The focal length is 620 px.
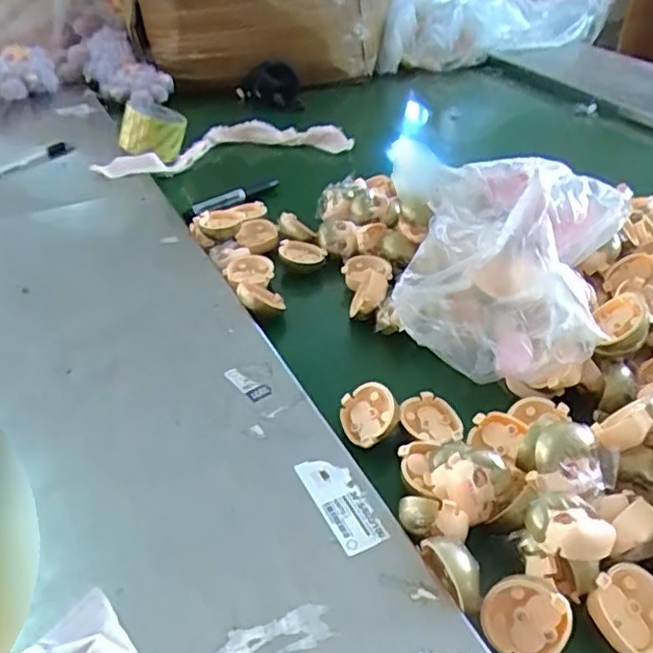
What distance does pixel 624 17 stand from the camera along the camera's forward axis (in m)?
2.321

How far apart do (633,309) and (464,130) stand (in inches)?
36.73

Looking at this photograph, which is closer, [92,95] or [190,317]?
[190,317]

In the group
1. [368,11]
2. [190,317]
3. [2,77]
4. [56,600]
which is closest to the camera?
[56,600]

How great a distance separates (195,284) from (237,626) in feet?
1.145

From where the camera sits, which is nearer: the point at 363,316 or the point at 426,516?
the point at 426,516

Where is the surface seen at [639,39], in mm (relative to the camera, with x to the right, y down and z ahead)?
(1195, -1096, 2375)

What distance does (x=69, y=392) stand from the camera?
51.4 centimetres

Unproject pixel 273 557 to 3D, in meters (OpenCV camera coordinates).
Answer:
(-0.033, 0.142, 0.382)

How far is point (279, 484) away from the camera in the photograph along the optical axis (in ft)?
1.390

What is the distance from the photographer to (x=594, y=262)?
1.827 feet

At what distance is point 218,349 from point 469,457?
9.17 inches

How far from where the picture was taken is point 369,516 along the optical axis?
406 millimetres

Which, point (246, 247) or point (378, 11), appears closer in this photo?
point (246, 247)

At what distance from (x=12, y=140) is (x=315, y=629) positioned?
3.341 feet

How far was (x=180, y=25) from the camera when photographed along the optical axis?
1.138 m

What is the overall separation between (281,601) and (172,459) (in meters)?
0.136

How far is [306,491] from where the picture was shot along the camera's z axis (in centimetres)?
42.0

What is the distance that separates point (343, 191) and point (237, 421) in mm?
356

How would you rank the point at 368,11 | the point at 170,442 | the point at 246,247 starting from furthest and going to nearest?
1. the point at 368,11
2. the point at 246,247
3. the point at 170,442

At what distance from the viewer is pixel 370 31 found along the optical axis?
119.1 centimetres

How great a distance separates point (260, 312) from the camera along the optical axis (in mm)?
604

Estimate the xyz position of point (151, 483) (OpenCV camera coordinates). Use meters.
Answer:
(-0.120, 0.108, 0.427)
